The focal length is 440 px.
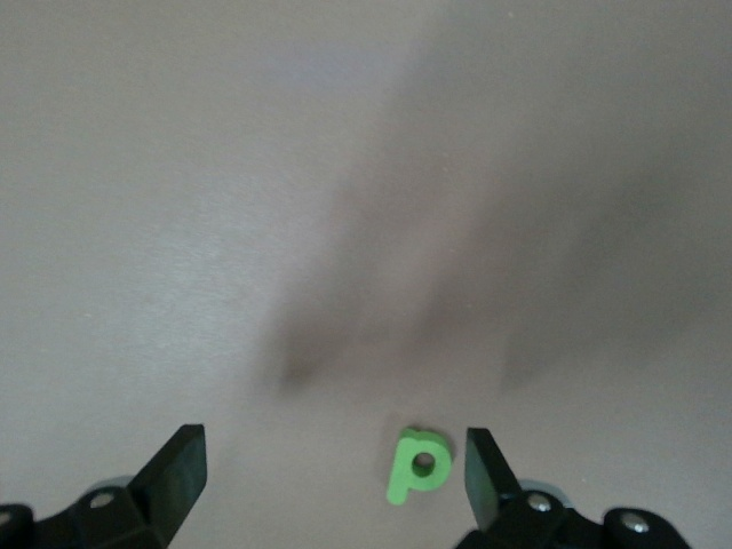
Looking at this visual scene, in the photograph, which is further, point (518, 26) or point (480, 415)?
point (480, 415)

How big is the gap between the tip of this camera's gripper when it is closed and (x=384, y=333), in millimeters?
46

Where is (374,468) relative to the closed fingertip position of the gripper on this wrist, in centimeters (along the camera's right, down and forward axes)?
(1.3, 2.7, 3.4)

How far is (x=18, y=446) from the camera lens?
0.202 meters

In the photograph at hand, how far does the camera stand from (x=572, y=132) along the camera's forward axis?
173 millimetres

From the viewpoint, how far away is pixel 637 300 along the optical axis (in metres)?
0.182

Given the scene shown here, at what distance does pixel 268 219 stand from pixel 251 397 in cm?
7.9

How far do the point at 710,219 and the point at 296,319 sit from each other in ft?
0.569

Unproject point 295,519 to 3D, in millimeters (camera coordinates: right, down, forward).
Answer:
(-34, 113, 203)

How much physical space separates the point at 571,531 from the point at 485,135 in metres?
0.136

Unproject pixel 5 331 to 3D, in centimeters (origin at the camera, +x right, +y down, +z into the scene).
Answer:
(-16.1, 2.4, 19.4)

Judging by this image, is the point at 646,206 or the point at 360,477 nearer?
the point at 646,206

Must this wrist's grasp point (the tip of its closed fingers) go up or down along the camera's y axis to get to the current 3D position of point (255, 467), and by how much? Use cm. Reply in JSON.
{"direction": "down", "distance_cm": 2.7}

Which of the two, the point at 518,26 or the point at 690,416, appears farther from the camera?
the point at 690,416

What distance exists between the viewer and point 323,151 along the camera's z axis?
0.177m

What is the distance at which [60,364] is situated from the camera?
0.195 metres

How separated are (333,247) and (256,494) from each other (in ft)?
0.392

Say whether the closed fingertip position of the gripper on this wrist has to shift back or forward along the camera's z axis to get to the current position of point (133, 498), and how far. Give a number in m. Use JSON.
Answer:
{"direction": "back", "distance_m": 0.051}

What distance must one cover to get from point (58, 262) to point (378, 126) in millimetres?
147

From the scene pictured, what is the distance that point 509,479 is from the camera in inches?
4.55

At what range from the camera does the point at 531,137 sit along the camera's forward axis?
17.4 cm

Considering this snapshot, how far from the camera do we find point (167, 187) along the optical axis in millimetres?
182

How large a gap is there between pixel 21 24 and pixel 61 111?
3.5cm

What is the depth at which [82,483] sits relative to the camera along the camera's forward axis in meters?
0.204

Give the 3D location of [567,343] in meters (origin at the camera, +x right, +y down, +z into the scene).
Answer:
(0.084, 0.028, 0.186)
